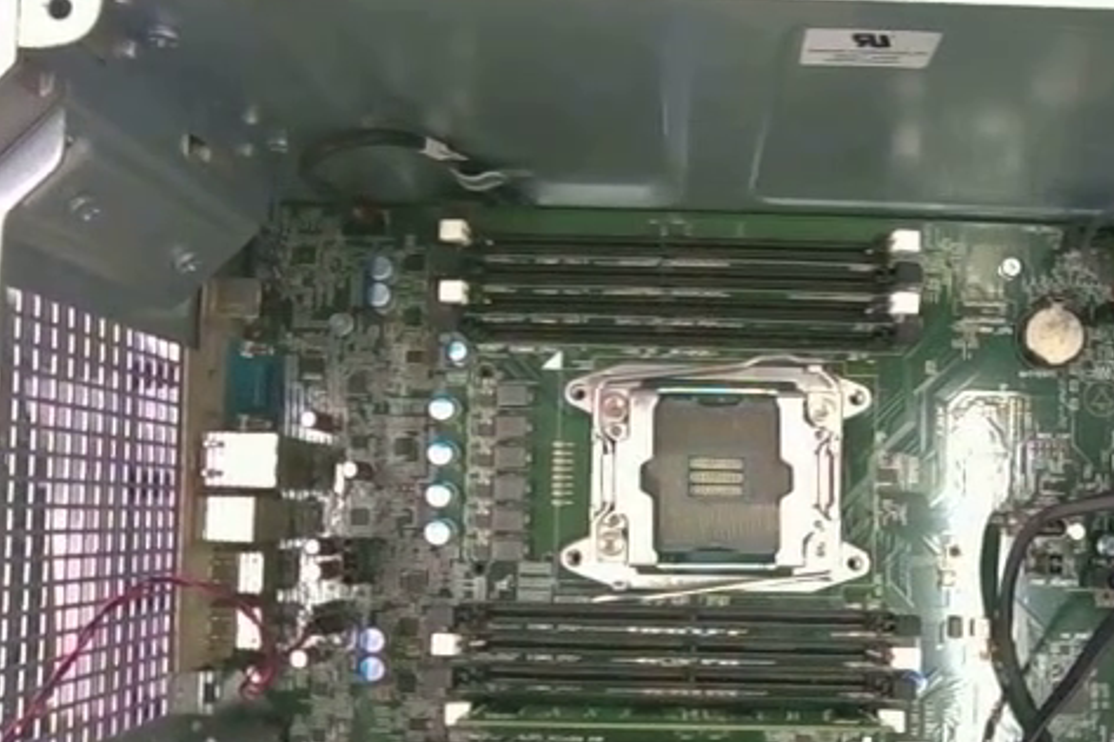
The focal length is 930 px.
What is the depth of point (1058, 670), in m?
0.311
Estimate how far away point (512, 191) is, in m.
0.310
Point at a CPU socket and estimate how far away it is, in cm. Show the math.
Position in the image: (717, 455)
Edges: (592, 477), (839, 477)
Apparent size = 839 − 592 = 247 px
True size ≈ 8.3 cm
Distance from the camera = focal length × true size ÷ apparent size = 930 × 8.3 ÷ 247 = 31.3 cm
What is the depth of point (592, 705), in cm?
31.1
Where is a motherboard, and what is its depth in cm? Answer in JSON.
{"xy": [637, 486], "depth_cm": 30.8}
